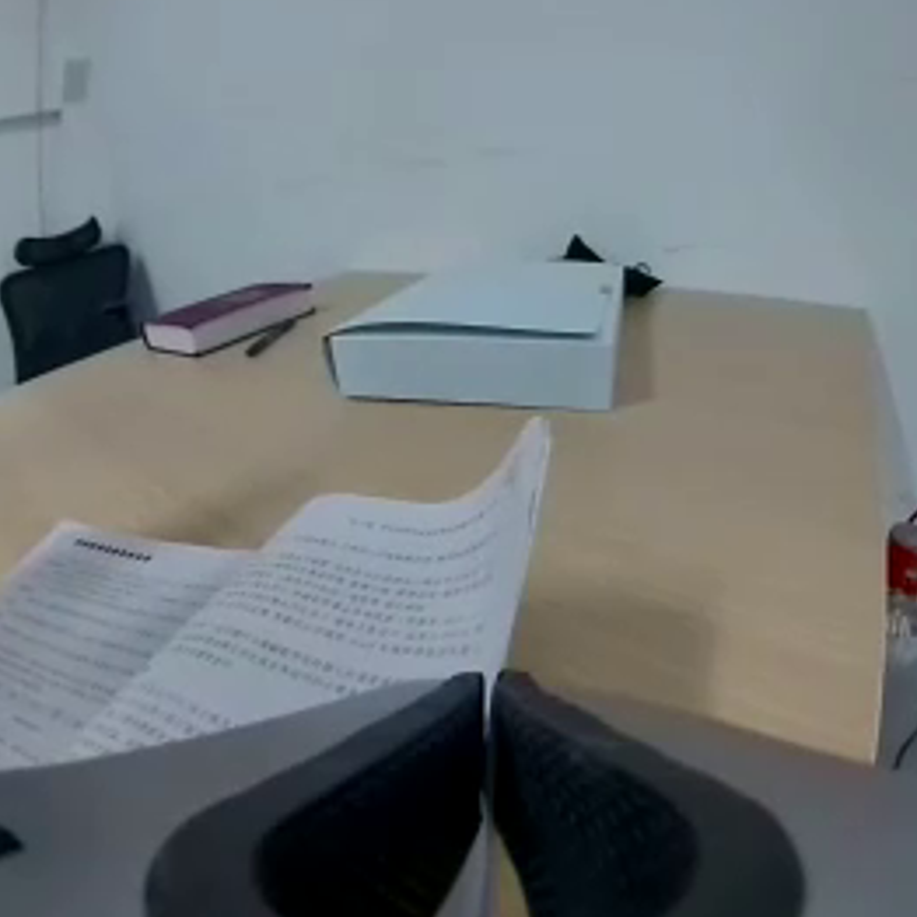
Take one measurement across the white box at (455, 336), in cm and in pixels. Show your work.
Physical size ≈ 23.8 cm
Opposite edges: (327, 336), (617, 336)
Size in the image = 617 - 327 = 290 px
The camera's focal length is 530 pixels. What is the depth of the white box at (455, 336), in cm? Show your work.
Depth = focal length · physical size / size in the image = 530 · 23.8 / 290 = 43.5 cm
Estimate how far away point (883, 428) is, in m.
0.650
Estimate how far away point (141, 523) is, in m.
0.306
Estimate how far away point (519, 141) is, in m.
0.788
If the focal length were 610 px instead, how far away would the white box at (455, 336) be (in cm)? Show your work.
Depth = focal length · physical size / size in the image = 610 · 23.8 / 290 = 50.1 cm
